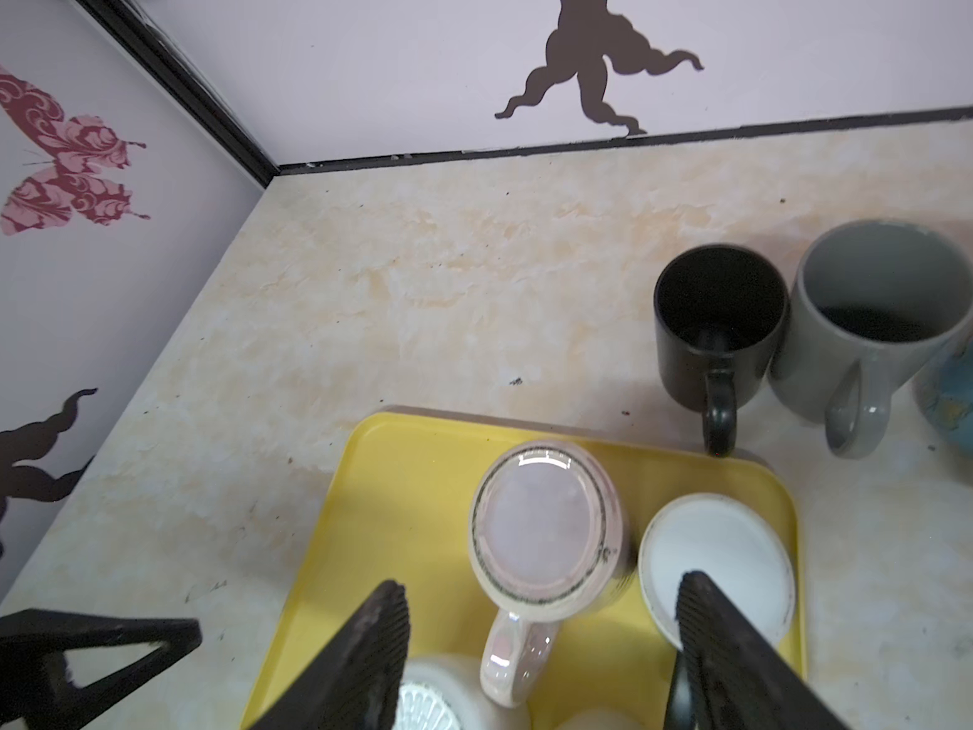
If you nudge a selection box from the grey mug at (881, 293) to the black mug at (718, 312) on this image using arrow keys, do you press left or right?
left

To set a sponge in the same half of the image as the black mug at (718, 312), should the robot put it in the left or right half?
right

